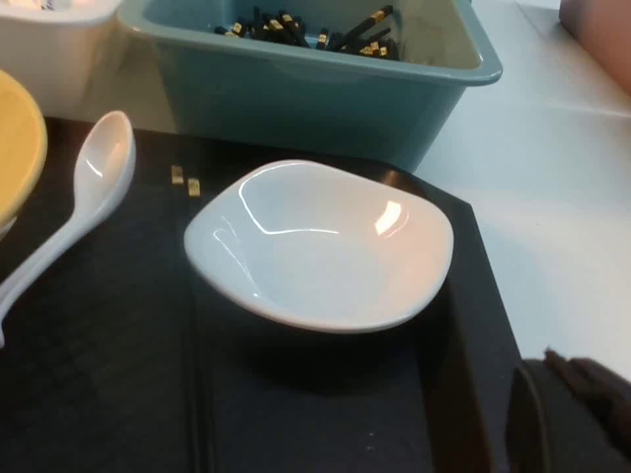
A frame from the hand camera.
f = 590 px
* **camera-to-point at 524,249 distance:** 366 millimetres
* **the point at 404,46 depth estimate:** 535 millimetres
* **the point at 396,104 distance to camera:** 367 millimetres
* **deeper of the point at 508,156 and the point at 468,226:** the point at 508,156
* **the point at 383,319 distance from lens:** 255 millimetres
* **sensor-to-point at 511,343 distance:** 266 millimetres
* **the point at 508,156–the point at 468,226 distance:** 146 millimetres
